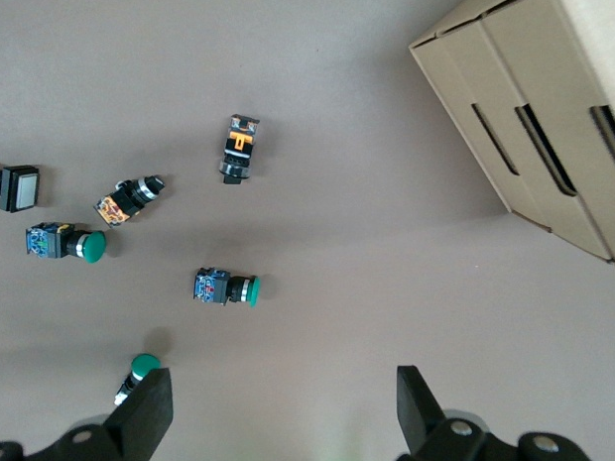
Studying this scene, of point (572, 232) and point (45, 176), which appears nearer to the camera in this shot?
point (572, 232)

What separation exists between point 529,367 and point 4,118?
29.97 inches

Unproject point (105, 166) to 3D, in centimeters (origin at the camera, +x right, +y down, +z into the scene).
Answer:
(-23.7, -7.6, 45.0)

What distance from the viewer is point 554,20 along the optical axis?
200 millimetres

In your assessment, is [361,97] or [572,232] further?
[361,97]

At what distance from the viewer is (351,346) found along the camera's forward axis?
54.3 centimetres

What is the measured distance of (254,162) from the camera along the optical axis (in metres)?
0.46

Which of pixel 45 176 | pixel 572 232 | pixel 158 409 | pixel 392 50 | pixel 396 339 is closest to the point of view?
pixel 158 409

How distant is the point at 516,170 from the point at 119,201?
43.3 centimetres

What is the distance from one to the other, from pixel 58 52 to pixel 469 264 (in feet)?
1.79

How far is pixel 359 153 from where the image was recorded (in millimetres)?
456

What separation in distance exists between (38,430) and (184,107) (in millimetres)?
530

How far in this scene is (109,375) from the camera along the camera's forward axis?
54.4cm

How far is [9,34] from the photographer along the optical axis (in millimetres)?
404

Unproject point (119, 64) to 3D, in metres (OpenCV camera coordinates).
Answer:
(-0.204, -0.180, 0.417)

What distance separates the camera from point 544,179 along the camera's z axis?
337 millimetres

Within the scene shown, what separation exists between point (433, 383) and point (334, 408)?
0.15 meters

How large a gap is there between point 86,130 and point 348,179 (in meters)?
0.31

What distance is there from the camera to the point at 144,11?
1.317 ft

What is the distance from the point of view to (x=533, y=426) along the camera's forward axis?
0.60m

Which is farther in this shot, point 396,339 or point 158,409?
point 396,339

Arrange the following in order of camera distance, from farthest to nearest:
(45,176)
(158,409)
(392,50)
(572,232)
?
(45,176), (392,50), (572,232), (158,409)

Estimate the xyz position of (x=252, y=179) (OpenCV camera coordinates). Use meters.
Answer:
(-0.066, -0.061, 0.462)
